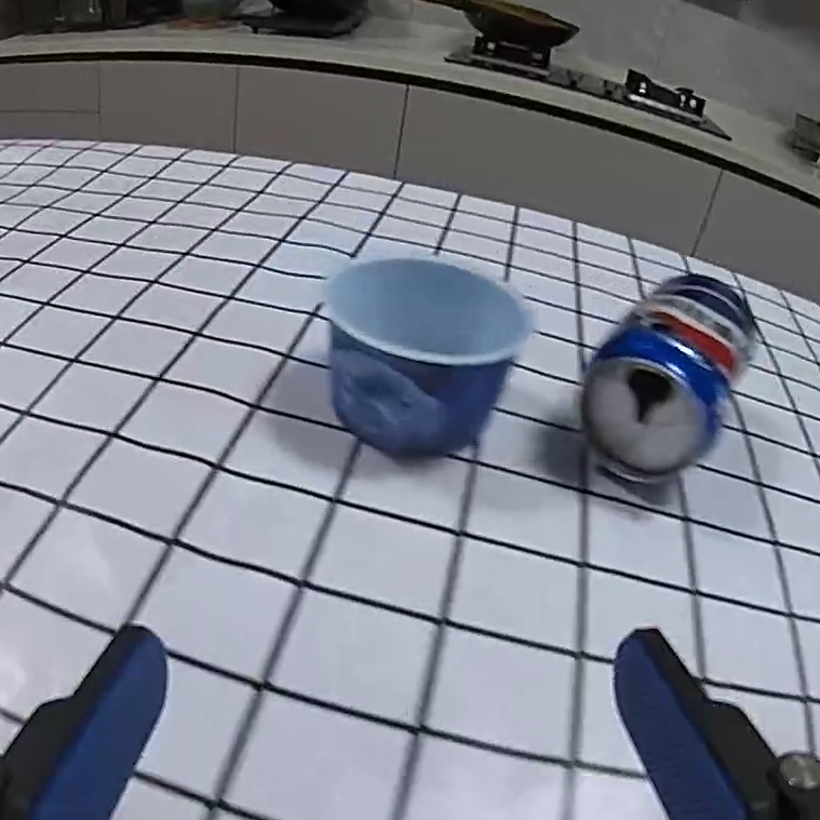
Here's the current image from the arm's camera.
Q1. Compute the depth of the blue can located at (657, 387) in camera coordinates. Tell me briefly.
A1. 23.1 centimetres from the camera.

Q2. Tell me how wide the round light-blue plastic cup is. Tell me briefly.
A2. About 6.9 centimetres.

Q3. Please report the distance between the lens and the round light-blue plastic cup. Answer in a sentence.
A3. The camera is 22.5 centimetres from the round light-blue plastic cup.

